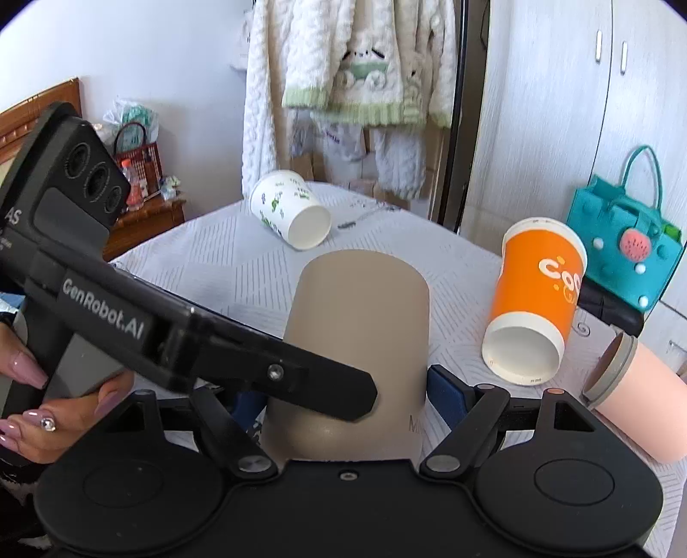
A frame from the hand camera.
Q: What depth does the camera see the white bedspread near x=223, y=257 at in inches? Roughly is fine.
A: about 13 in
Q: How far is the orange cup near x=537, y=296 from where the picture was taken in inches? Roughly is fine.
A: about 7 in
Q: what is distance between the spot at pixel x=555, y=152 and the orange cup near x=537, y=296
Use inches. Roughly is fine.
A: about 29 in
